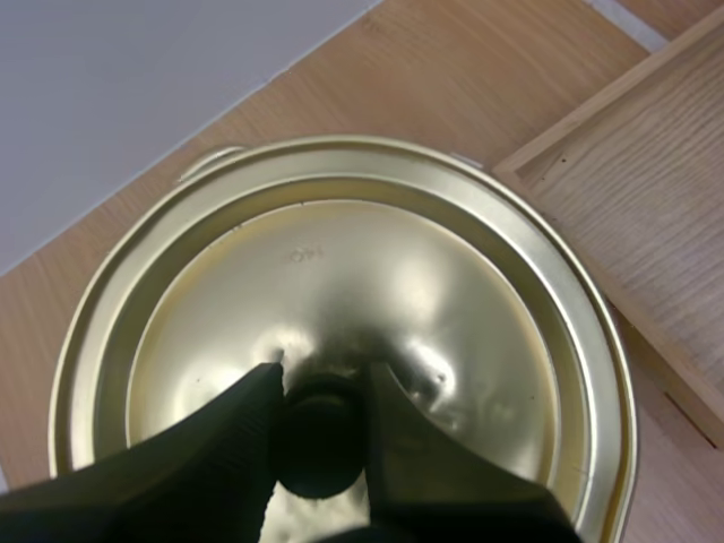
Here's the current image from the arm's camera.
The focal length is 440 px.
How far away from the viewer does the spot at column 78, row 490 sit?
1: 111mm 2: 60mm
2: 60mm
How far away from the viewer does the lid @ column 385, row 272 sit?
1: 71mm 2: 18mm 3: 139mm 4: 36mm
3: 139mm
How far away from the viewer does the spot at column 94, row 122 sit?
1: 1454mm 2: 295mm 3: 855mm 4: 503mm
2: 295mm
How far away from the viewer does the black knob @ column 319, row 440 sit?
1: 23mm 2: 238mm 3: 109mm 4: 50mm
3: 109mm
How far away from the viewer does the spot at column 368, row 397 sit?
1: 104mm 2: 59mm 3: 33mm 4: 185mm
1: 104mm
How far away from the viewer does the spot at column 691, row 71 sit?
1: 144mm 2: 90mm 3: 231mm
3: 231mm
